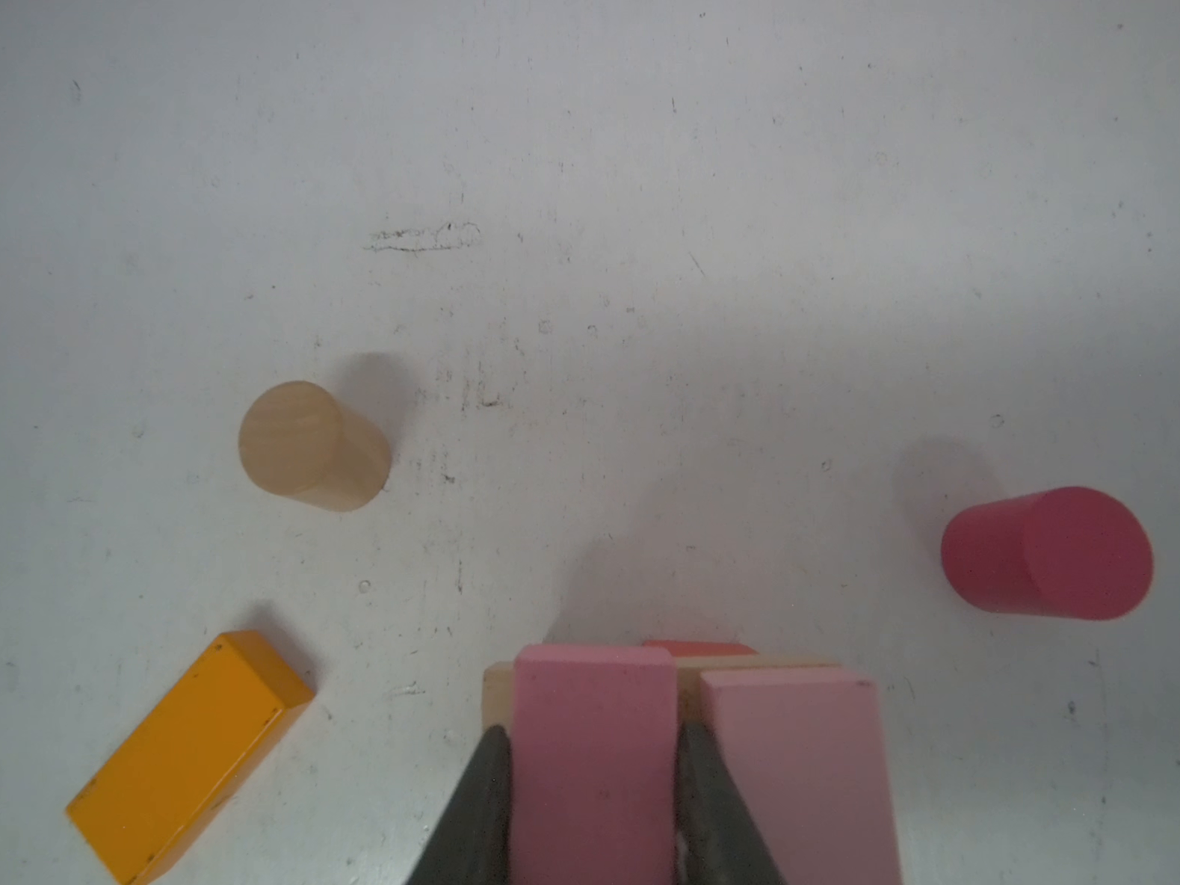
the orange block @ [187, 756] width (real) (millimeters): 30
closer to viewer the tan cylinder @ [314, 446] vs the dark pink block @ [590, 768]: dark pink block
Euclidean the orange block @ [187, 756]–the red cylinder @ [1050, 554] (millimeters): 221
